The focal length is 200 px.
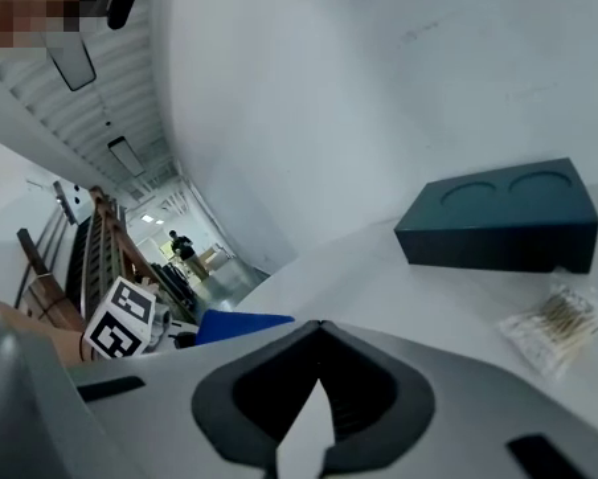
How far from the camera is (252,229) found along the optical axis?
1722 millimetres

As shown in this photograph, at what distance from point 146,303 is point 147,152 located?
3.716 meters

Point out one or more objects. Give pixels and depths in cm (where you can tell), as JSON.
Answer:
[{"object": "small clear packet", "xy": [557, 322]}, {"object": "cloth", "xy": [241, 324]}, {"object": "dark teal box", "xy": [499, 229], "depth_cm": 14.6}]

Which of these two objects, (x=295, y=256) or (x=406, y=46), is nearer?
(x=406, y=46)

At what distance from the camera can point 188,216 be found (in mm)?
4309

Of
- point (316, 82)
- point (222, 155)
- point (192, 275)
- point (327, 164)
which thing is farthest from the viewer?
point (192, 275)

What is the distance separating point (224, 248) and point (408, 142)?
4.311 metres

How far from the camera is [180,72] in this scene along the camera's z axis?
0.913 metres

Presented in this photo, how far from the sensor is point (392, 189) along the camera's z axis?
430 mm

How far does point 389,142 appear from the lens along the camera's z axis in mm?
359

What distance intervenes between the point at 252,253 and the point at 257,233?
0.868 m

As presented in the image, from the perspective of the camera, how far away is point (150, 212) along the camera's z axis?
12.609ft

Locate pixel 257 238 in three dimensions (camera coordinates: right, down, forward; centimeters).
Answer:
(-36.9, -0.4, 177.4)

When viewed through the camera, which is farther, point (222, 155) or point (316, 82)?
point (222, 155)

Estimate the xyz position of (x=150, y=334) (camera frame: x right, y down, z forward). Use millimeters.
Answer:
(-169, 108, 193)

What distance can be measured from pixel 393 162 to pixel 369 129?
8.8 cm

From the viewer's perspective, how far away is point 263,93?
542 mm

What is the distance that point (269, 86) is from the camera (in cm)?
50.6
